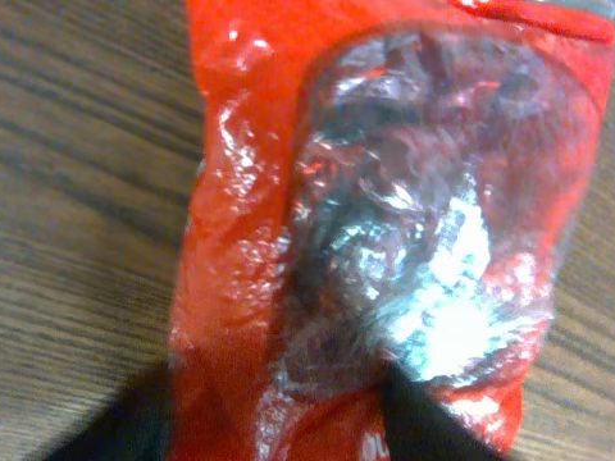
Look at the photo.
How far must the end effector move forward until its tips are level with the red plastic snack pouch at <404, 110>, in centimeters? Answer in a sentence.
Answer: For the fingertips to be even with the red plastic snack pouch at <404, 110>, the arm must advance 2.5 centimeters.
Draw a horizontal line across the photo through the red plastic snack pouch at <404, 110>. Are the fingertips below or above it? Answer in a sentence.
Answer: In the photo, the fingertips are below the red plastic snack pouch at <404, 110>.
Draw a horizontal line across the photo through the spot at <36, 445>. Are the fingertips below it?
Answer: No.
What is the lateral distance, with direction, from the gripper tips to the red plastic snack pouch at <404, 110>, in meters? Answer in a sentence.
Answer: Compared with the fingertips, the red plastic snack pouch at <404, 110> sits off to the side by 0.029 meters right.
